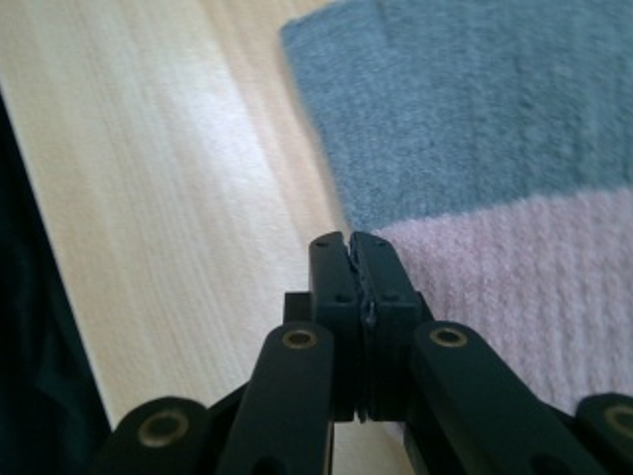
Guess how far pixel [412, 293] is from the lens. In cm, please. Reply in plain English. From where the picture was taken, pixel [412, 293] is about 7.5 cm away.
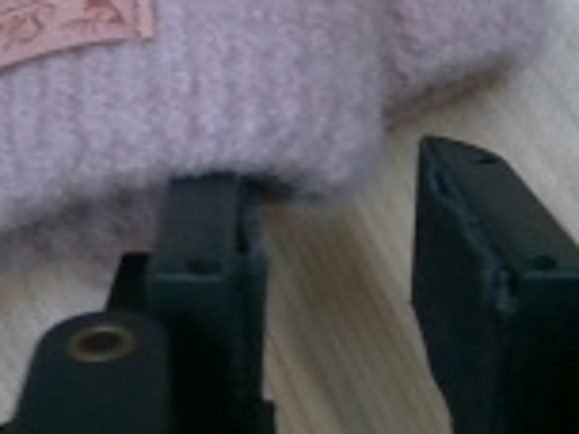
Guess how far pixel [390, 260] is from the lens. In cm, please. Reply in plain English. From where the picture was taken, pixel [390, 260] is about 12.7 cm away.
